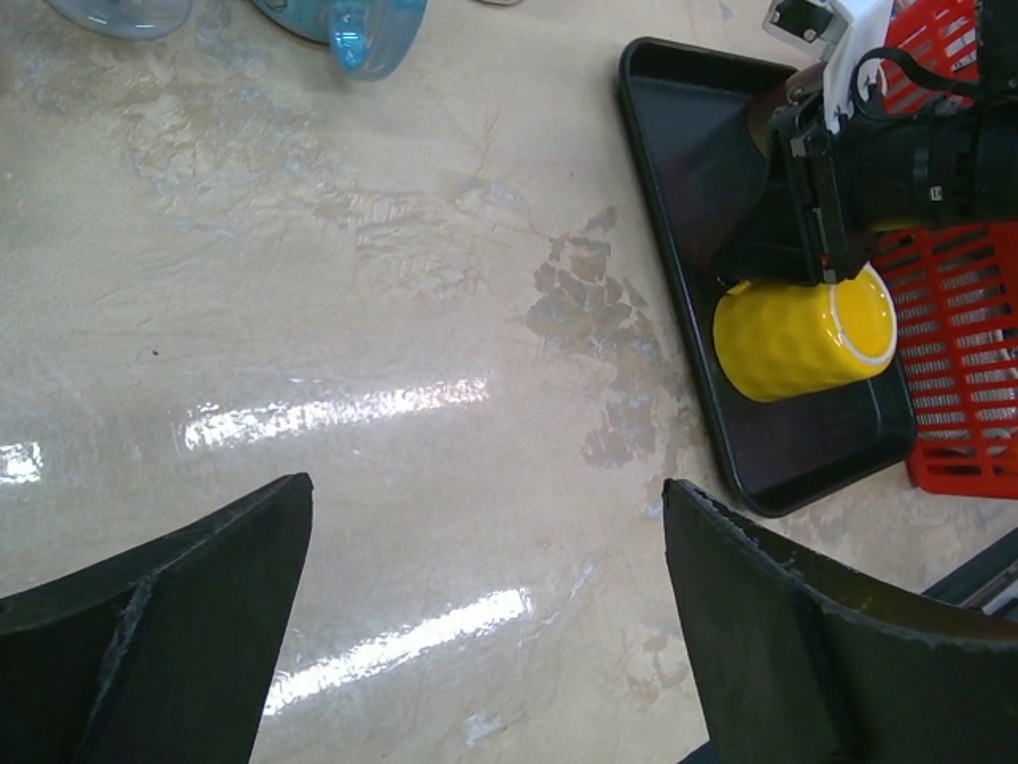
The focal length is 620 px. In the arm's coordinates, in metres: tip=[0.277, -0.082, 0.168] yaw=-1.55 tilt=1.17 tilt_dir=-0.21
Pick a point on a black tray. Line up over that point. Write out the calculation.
Black tray: pixel (786, 454)
Spot straight below the gripper: (328, 520)
Gap right in the picture ≈ 0.328 m
Gap up in the picture ≈ 0.057 m
Picture right, in the arm's axes = (cos(yaw), sin(yaw)) = (cos(-1.55), sin(-1.55)) = (0.021, -1.000)
Picture up, in the arm's axes = (-sin(yaw), cos(yaw)) = (1.000, 0.021)
Move = gap right × picture right + gap up × picture up = 0.328 × (0.021, -1.000) + 0.057 × (1.000, 0.021) = (0.064, -0.327) m
Target = tip + move = (0.277, -0.082) + (0.064, -0.327) = (0.341, -0.409) m
Distance to move = √(0.064² + (-0.327)²) = 0.333 m
Lined up to begin with (within 0.02 m)? 0.333 ≥ 0.02, so no
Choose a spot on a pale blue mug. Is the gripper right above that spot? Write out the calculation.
Pale blue mug: pixel (369, 32)
Spot straight below the gripper: (328, 520)
Gap right in the picture ≈ -0.016 m (measured parallel to the ground, though from here the point appears right of the landing spot)
Gap up in the picture ≈ 0.207 m
Picture right, in the arm's axes = (cos(yaw), sin(yaw)) = (cos(-1.55), sin(-1.55)) = (0.021, -1.000)
Picture up, in the arm's axes = (-sin(yaw), cos(yaw)) = (1.000, 0.021)
Move = gap right × picture right + gap up × picture up = -0.016 × (0.021, -1.000) + 0.207 × (1.000, 0.021) = (0.207, 0.020) m
Target = tip + move = (0.277, -0.082) + (0.207, 0.020) = (0.484, -0.062) m
Distance to move = √(0.207² + 0.020²) = 0.208 m
Lined up (within 0.02 m)? 0.208 ≥ 0.02, so no
